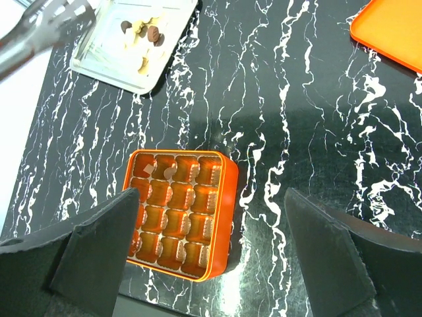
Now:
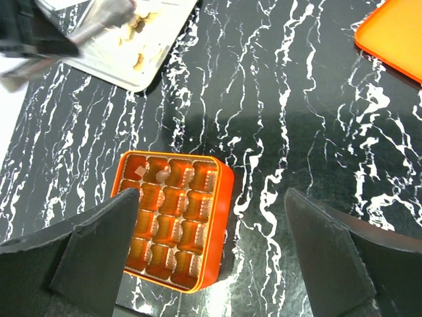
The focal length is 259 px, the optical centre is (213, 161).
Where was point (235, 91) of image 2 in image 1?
[237, 88]
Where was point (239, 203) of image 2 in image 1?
[244, 196]
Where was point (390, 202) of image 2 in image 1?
[389, 187]
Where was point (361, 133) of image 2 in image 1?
[359, 123]
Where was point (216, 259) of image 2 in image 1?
[224, 249]
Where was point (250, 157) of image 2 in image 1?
[253, 151]
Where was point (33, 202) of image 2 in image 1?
[48, 204]
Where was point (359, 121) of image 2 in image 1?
[356, 111]
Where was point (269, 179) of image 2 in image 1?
[272, 171]
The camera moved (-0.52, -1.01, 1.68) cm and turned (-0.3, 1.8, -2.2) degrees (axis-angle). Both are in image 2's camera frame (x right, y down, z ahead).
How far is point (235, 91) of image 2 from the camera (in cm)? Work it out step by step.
Match in image 1: (237, 88)
Lens distortion: small
With the camera's turn undone = (237, 88) rotated by (0.3, -1.8, 2.2) degrees = (232, 88)
Parallax in x = 232 - 235 = -3 px, too small to triangulate
Depth by eye: about 44.2 cm
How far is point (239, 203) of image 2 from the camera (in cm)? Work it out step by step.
Match in image 1: (244, 196)
Lens distortion: small
With the camera's turn undone = (244, 196) rotated by (0.3, -1.8, 2.2) degrees = (234, 196)
Parallax in y = 196 - 203 = -7 px, too small to triangulate
Depth by eye: about 38.9 cm
